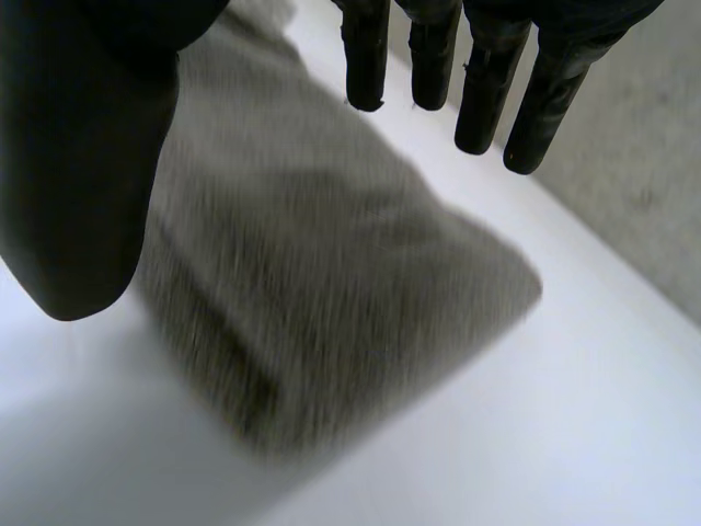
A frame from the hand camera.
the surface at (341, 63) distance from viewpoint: 59.6 cm
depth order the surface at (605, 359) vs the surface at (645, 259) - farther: The surface at (645, 259)
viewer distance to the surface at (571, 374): 26.9 cm
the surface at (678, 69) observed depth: 50.3 cm
